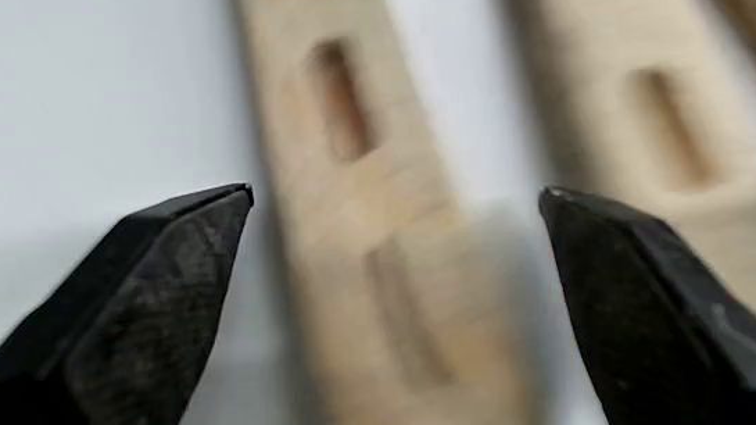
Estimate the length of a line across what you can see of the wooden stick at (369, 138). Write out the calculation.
Physical span ≈ 3.8 cm
Opposite edges: (271, 169), (426, 122)
Span in pixels = √((426 - 271)² + (169 - 122)²) = 162 px
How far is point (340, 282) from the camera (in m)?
0.085
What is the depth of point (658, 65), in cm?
10.5
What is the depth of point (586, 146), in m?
0.102
